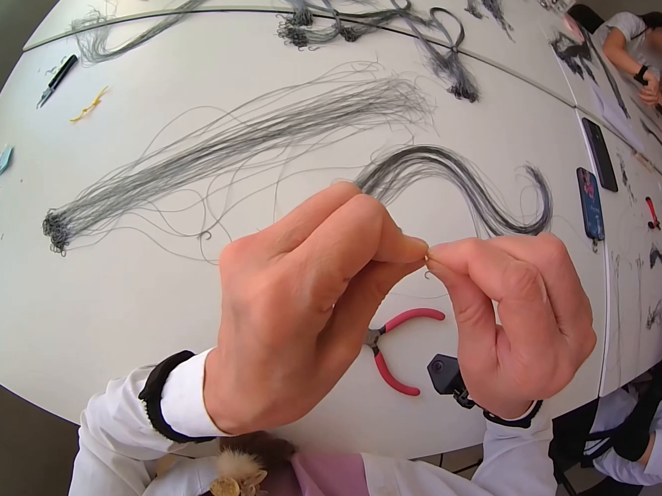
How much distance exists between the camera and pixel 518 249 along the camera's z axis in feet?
0.308

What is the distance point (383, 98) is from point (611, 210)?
529mm

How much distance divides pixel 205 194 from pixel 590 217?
1.967 ft

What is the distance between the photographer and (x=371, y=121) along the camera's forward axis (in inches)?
13.62

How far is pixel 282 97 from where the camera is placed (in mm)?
333

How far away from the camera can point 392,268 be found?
12.2 centimetres

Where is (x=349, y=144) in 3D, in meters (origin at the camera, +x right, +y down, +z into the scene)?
(0.021, -0.118, 0.338)

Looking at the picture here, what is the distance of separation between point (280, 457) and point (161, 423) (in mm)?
127

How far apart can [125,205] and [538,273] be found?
0.358m

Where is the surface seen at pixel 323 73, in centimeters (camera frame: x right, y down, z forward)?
(-1.1, -22.5, 34.9)

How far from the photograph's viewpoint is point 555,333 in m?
0.084

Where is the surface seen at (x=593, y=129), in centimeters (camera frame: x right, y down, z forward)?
(57.8, -26.4, 45.2)

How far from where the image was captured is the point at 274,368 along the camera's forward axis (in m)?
0.096

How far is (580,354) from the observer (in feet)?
0.273

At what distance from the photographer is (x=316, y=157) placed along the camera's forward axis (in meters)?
0.326

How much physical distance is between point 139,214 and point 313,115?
225mm

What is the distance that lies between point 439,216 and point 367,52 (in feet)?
0.872

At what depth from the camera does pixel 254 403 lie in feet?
0.346
